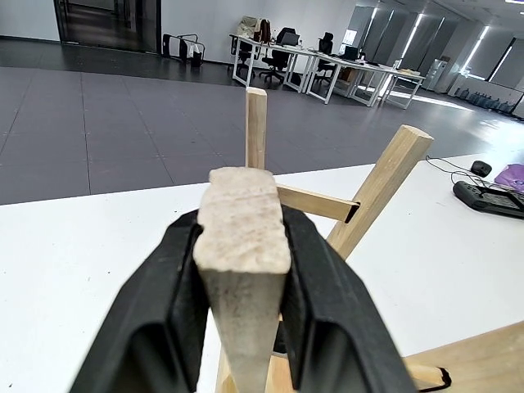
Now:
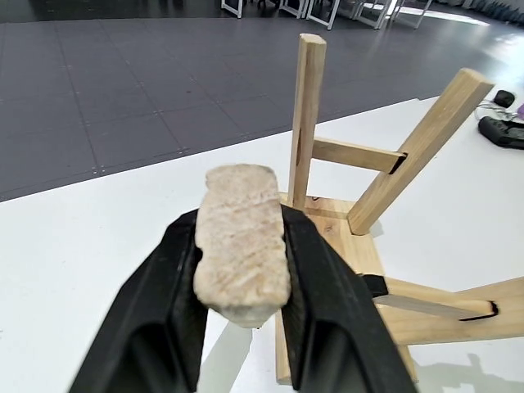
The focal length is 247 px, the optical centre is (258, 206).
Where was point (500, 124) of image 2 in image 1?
[475, 188]
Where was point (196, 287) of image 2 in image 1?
on the gripper
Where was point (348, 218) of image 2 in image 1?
hidden
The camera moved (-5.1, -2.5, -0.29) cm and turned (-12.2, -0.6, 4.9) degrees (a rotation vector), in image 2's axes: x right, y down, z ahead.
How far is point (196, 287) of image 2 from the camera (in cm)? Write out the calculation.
In image 1: it moves with the camera, so can't triangulate
Depth ≈ 6.0 cm
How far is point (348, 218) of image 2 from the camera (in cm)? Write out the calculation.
In image 1: hidden, so can't triangulate
Depth ≈ 36.7 cm
